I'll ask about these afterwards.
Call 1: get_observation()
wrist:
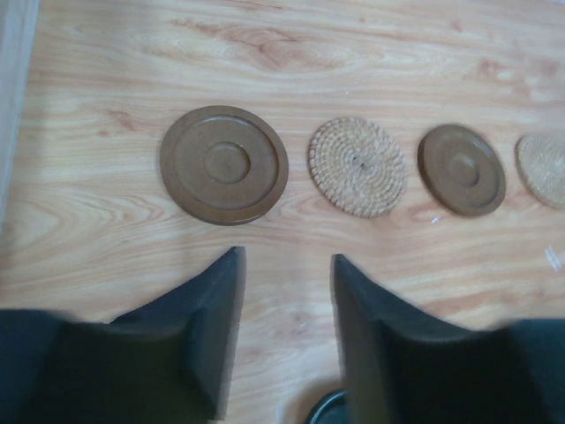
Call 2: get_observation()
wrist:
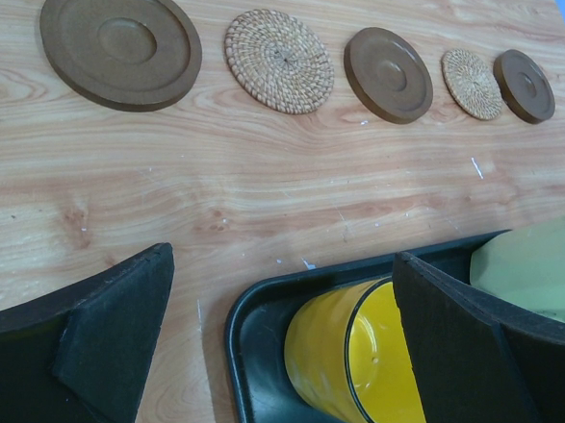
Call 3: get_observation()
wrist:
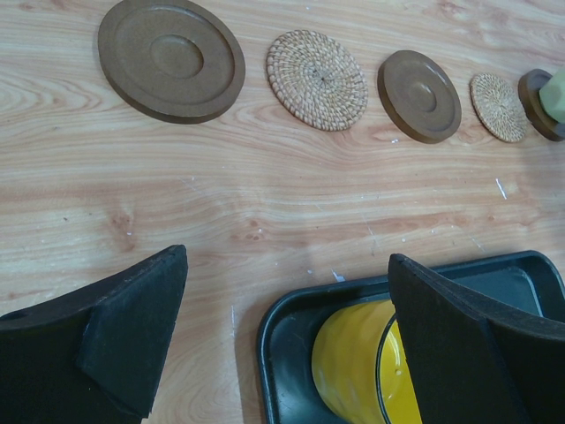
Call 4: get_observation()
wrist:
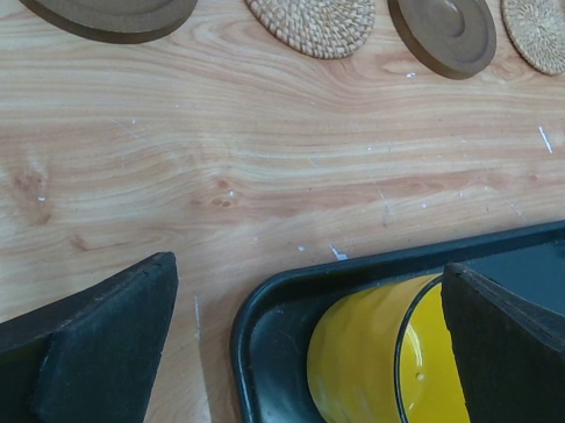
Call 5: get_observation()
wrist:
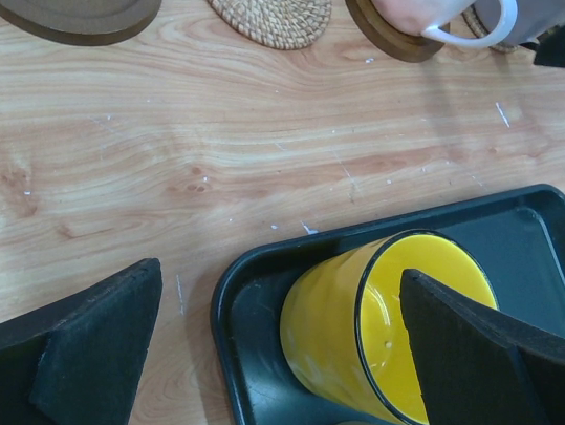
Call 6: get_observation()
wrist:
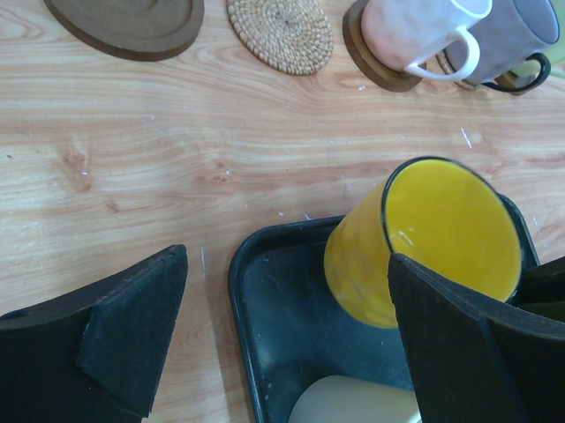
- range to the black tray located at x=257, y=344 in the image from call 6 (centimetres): 23.1
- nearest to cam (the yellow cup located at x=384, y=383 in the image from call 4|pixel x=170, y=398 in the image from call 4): yellow cup located at x=384, y=383 in the image from call 4
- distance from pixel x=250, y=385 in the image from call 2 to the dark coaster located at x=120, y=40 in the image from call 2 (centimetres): 26.2
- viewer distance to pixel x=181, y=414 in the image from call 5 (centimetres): 20.5
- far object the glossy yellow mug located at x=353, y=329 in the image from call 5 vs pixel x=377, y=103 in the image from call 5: pixel x=377, y=103 in the image from call 5
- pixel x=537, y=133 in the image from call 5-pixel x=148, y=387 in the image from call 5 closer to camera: pixel x=148, y=387 in the image from call 5
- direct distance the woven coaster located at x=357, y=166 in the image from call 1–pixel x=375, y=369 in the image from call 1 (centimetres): 27.8
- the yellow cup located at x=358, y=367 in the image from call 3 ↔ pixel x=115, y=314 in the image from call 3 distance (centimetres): 14.7
